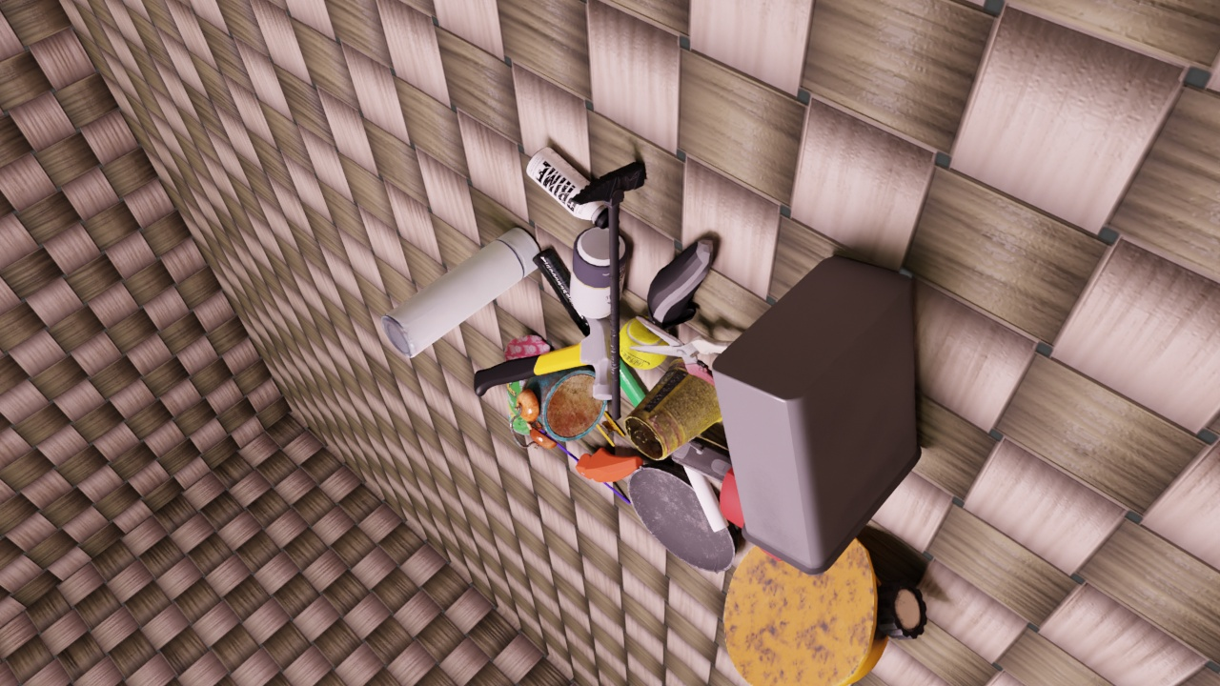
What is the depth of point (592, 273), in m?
1.03
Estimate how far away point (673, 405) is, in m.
1.04
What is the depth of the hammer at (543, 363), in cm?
120.4
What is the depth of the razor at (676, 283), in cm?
96.1
